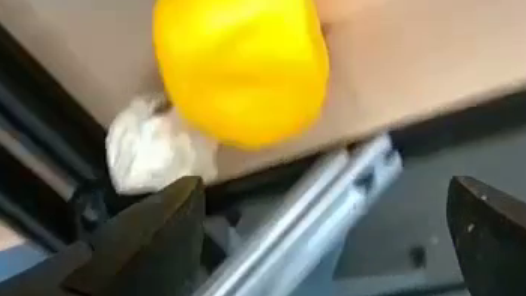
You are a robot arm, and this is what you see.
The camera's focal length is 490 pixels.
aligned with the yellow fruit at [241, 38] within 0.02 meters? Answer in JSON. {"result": false}
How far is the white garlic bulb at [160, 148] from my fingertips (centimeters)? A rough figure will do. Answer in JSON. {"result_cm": 9}
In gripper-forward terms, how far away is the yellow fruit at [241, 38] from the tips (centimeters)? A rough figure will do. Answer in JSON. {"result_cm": 4}
